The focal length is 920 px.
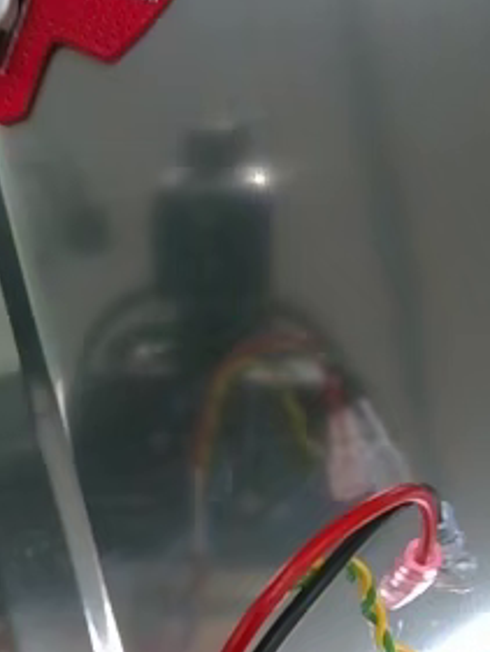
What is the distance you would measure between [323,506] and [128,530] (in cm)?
3.7

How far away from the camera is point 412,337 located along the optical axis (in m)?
0.17

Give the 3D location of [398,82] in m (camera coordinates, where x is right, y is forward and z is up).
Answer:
(0.025, 0.161, 0.040)

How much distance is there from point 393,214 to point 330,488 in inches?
1.96

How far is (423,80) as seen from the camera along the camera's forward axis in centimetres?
16.1

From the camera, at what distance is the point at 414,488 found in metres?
0.17

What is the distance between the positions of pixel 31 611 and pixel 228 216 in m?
0.08

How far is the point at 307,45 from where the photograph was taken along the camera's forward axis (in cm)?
16.0

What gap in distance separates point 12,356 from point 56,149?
0.121 ft

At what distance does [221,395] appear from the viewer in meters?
0.17

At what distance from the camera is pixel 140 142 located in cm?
16.1

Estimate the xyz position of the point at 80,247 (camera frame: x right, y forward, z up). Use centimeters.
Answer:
(-2.9, 16.3, 1.4)

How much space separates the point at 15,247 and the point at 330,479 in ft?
0.23

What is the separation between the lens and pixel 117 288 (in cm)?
16.4

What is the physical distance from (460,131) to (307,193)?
27 mm

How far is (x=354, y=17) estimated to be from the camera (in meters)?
0.16

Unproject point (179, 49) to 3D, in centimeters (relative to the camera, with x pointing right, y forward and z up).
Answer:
(-1.1, 16.0, 4.5)

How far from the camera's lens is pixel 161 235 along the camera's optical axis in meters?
0.16
